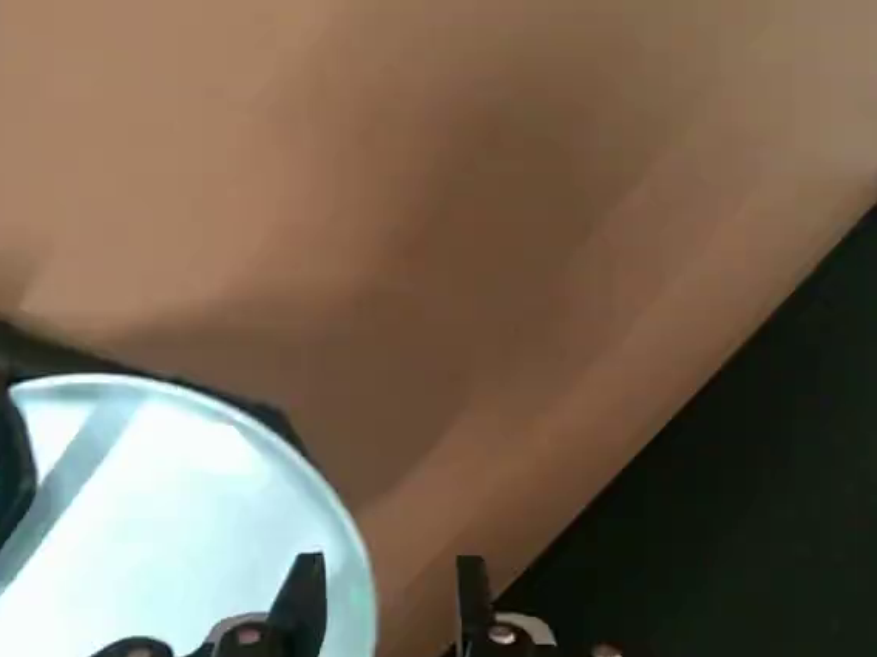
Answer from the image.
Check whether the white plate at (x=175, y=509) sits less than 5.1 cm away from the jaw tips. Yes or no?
no

